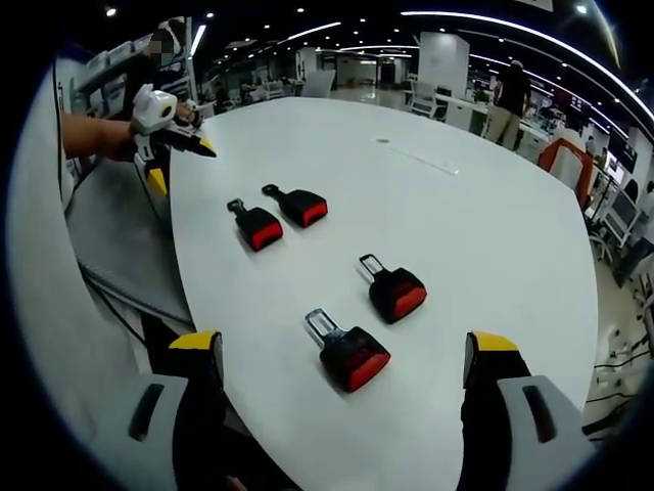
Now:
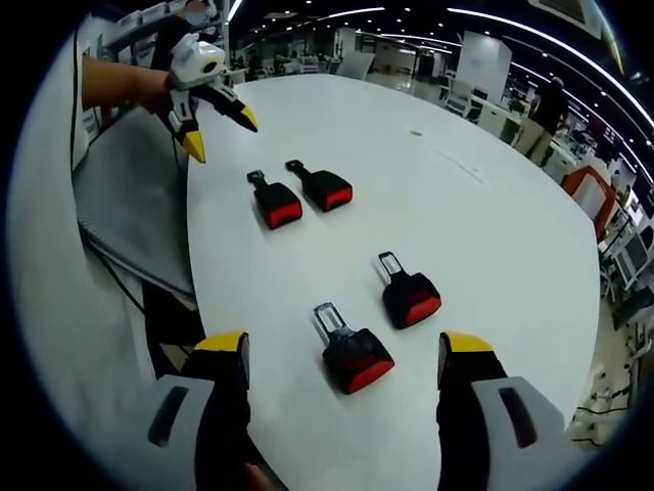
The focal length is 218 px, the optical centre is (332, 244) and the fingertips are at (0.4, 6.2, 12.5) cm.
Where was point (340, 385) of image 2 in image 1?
[341, 384]
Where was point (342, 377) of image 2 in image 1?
[342, 376]
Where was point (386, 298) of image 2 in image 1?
[372, 295]
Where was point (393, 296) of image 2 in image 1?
[379, 293]
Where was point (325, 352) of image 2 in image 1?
[321, 354]
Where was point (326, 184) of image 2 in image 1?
[301, 202]
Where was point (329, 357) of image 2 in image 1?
[326, 359]
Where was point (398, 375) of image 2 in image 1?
[396, 367]
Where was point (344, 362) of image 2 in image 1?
[341, 361]
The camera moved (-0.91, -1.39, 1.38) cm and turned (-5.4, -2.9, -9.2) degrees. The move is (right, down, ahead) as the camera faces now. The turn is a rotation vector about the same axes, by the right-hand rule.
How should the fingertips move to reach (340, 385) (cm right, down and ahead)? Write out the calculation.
Same point in image 1: (341, 384)
Lens distortion: noticeable, but triangulation still works here
With the camera's turn undone = (341, 384) rotated by (5.4, 2.9, 9.2) degrees = (332, 357)
Parallax in y = 357 − 385 = -28 px
Pixels from centre = 357 − 244 = 113 px
Depth = (focal length × move down − pixels from centre × move ahead) ÷ parallax = (218 × (-1.39) − 113 × 1.38) ÷ (-28) = (-303.02 − 155.94) ÷ (-28) = -458.96 ÷ (-28) = 16.4 cm
Right of the camera ≈ 0.7 cm
Down from the camera ≈ 12.4 cm
From the fingertips = (right, down, depth) − fingertips = (0.7, 12.4, 16.4) − (0.4, 6.2, 12.5) = (0.3, 6.2, 3.9) cm
Between the fingers? no
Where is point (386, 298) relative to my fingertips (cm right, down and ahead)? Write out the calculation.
Same point in image 1: (372, 295)
Lens distortion: small
With the camera's turn undone = (372, 295) rotated by (5.4, 2.9, 9.2) degrees = (376, 281)
Parallax in y = 281 − 298 = -17 px
Pixels from centre = 281 − 244 = 37 px
Depth = (focal length × move down − pixels from centre × move ahead) ÷ parallax = (218 × (-1.39) − 37 × 1.38) ÷ (-17) = (-303.02 − 51.06) ÷ (-17) = -354.08 ÷ (-17) = 20.8 cm
Right of the camera ≈ 5.4 cm
Down from the camera ≈ 5.3 cm
From the fingertips = (right, down, depth) − fingertips = (5.4, 5.3, 20.8) − (0.4, 6.2, 12.5) = (5.0, -0.9, 8.3) cm
Between the fingers? no
